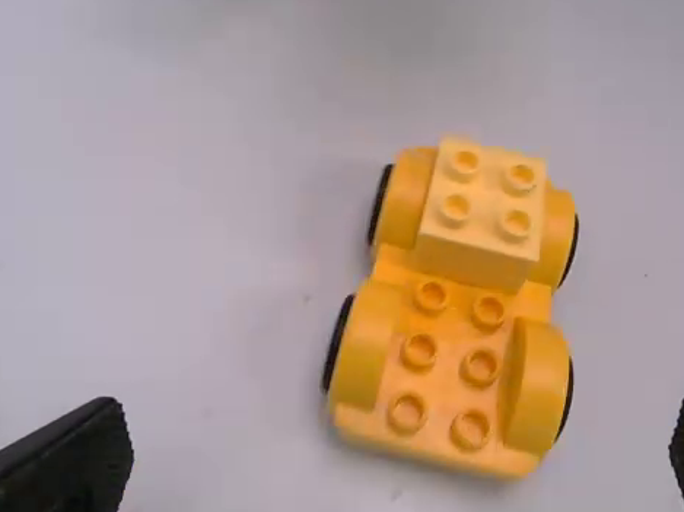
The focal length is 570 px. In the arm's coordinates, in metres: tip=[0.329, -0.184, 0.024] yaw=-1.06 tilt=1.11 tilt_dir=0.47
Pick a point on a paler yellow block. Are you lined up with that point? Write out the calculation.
Paler yellow block: pixel (483, 212)
Where the gripper would land if lowered straight down: (385, 504)
Error right in the picture ~ 0.024 m
Error up in the picture ~ 0.063 m
Picture right, in the arm's axes = (cos(yaw), sin(yaw)) = (cos(-1.06), sin(-1.06)) = (0.489, -0.872)
Picture up, in the arm's axes = (-sin(yaw), cos(yaw)) = (0.872, 0.489)
Move = error right * picture right + error up * picture up = 0.024 * (0.489, -0.872) + 0.063 * (0.872, 0.489) = (0.067, 0.010) m
Target = tip + move = (0.329, -0.184) + (0.067, 0.010) = (0.396, -0.174) m
Distance to move = sqrt(0.067**2 + 0.010**2) = 0.068 m
Lined up (within 0.02 m)? 0.068 >= 0.02, so no
